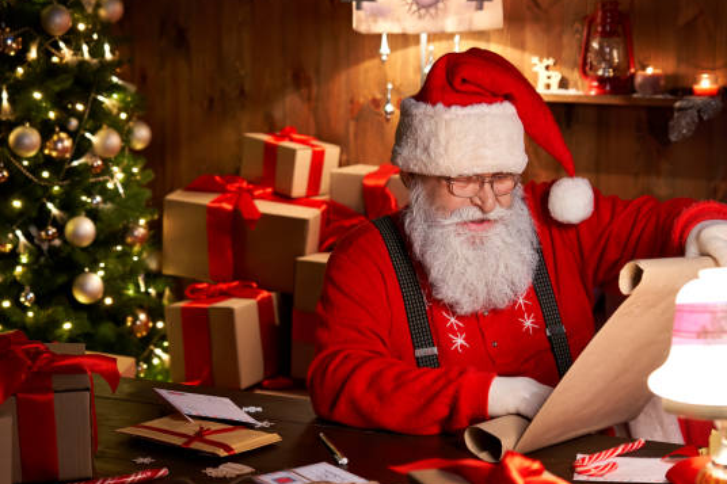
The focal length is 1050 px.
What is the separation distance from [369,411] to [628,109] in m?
2.06

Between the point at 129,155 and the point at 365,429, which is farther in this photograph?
the point at 129,155

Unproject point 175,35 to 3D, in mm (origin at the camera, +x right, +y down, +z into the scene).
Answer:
(-790, -867, 4428)

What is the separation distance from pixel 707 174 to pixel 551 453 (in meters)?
2.03

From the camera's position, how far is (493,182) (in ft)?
7.31

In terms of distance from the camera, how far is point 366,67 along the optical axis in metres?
4.00

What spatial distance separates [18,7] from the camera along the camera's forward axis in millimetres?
3613

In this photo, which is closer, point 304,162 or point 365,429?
point 365,429

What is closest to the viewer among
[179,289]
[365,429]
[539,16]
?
[365,429]

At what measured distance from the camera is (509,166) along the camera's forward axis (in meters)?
2.20

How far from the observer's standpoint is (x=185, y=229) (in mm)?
4075

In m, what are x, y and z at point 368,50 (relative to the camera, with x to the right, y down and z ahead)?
(0.02, -0.73, 3.99)

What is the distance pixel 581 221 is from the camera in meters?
2.31

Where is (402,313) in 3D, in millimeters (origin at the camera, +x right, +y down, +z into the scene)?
(79, 146, 2135)

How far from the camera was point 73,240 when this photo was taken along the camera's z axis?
3.68 metres

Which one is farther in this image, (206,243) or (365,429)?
(206,243)

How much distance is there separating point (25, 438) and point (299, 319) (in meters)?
2.18

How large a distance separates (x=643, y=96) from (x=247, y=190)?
1.49 m

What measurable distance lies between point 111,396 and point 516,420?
2.58 feet

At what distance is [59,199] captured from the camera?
3775 mm

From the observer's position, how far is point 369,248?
2.20m

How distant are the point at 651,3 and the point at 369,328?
1912 mm

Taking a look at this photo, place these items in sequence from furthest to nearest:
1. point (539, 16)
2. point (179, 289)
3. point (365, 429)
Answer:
point (179, 289) > point (539, 16) > point (365, 429)
